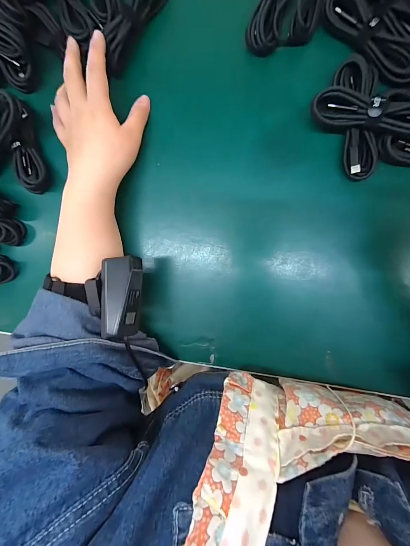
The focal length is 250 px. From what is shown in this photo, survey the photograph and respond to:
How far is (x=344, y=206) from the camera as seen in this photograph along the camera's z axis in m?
0.344

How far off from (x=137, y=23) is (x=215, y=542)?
1.450 feet

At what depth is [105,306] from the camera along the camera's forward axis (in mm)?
218

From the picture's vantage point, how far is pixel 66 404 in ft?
0.705

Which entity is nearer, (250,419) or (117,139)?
(250,419)

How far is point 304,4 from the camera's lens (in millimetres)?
228

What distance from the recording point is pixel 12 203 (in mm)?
297

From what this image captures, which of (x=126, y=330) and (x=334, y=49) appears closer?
(x=126, y=330)

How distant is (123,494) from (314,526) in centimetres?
12.2

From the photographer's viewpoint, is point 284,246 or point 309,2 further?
point 284,246

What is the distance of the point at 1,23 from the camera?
23.8 cm

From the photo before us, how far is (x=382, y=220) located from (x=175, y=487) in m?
0.361

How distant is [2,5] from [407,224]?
1.652 ft

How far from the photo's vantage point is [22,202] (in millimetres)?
305

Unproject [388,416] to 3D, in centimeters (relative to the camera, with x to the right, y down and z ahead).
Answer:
(16.2, 12.5, 22.3)

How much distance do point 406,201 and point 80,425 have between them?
405 mm

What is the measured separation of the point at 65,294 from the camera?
0.758 feet

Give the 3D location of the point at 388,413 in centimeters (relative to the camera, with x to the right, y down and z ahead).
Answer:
(16.4, 12.4, 22.6)

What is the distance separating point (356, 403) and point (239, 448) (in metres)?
0.123

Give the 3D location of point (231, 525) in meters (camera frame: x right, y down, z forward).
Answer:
(0.015, 0.146, 0.152)

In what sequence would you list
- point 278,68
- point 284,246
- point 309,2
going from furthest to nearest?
point 284,246, point 278,68, point 309,2

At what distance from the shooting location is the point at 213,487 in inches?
6.37

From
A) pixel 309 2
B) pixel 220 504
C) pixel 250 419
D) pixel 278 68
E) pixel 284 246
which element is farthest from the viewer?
pixel 284 246
